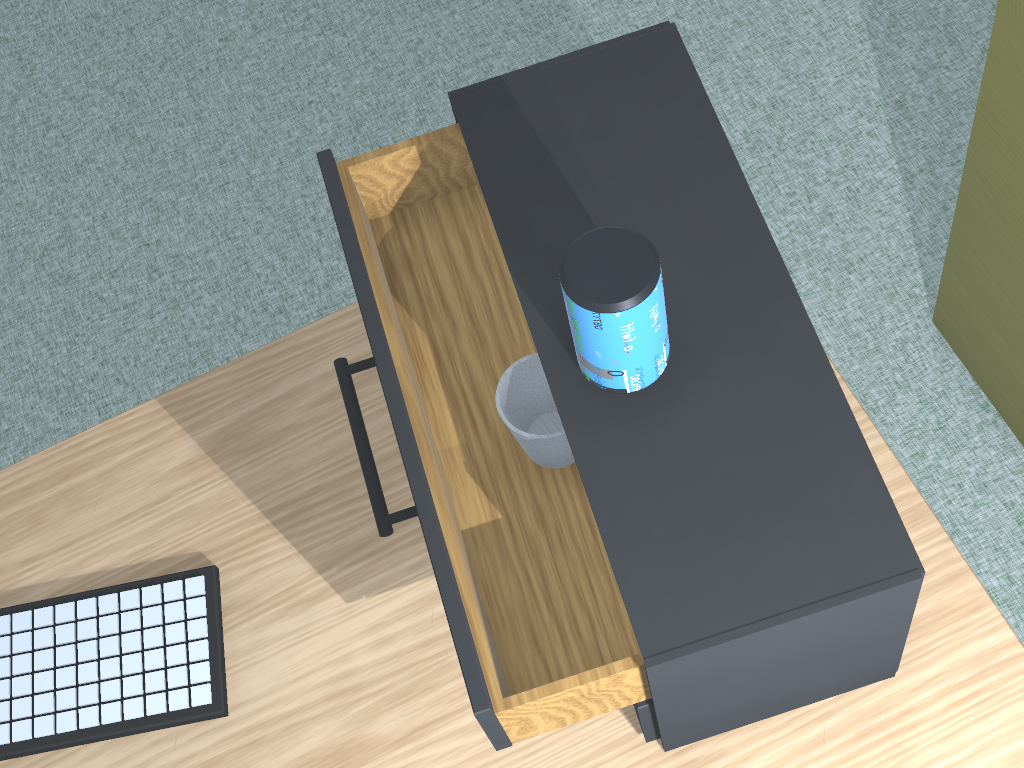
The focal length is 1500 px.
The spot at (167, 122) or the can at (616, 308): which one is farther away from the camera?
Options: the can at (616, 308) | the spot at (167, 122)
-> the spot at (167, 122)
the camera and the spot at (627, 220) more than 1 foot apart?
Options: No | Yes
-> Yes
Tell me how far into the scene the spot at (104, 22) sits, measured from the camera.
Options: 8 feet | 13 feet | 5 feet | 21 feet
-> 8 feet
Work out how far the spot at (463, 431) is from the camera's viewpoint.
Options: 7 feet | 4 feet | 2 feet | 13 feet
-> 4 feet
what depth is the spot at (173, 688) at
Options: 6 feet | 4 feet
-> 4 feet
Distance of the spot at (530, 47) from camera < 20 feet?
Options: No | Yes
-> Yes
